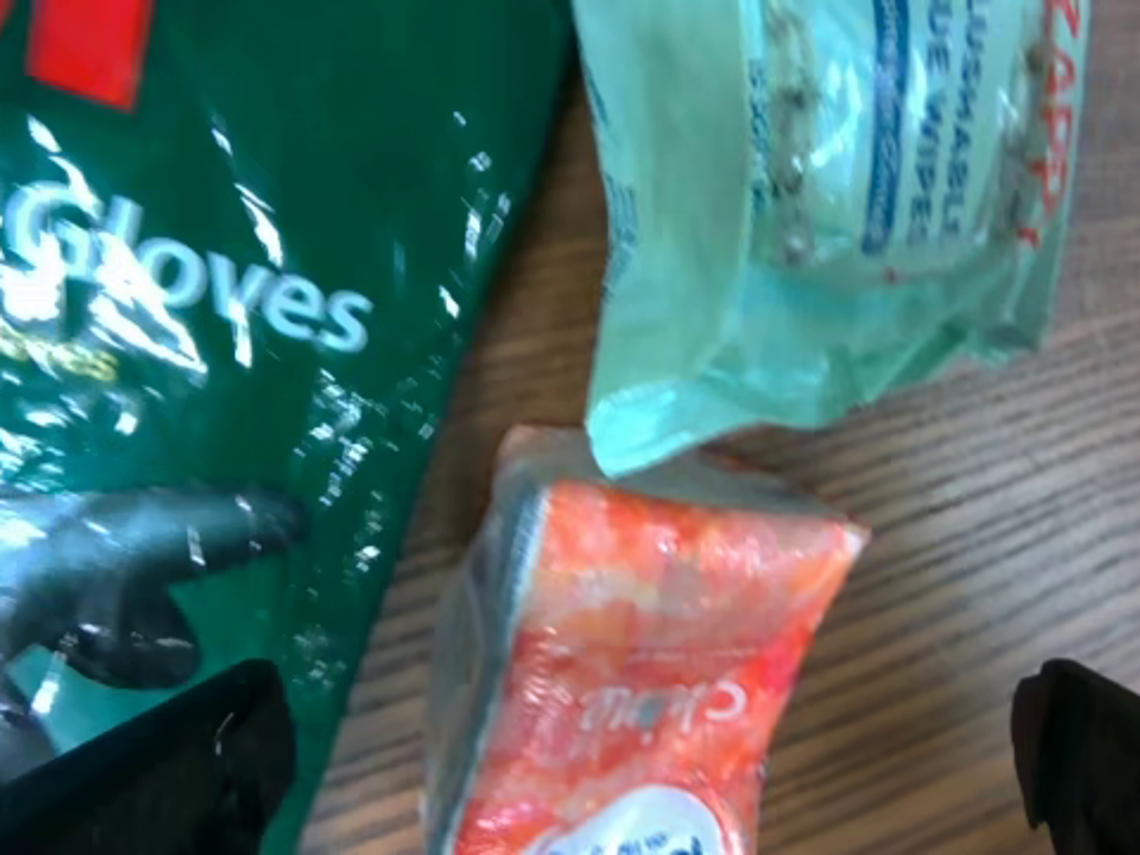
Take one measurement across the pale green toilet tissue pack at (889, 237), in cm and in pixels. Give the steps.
Physical span ≈ 6.4 cm
Edge pixels: (611, 237), (1062, 237)
Apparent span = 1062 - 611 = 451 px
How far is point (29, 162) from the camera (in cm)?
8.1
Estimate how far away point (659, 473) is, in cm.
11.6
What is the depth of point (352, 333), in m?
0.10
